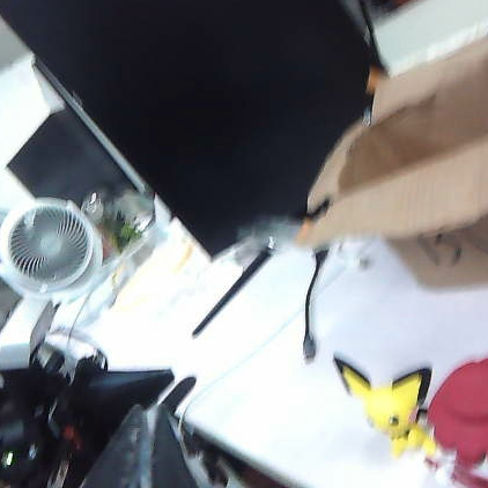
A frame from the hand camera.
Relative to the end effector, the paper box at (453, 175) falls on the right.
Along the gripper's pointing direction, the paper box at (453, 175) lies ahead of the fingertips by 24.6 centimetres.
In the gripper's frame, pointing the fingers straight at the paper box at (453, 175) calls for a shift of 16.8 centimetres to the right and 7.9 centimetres down.
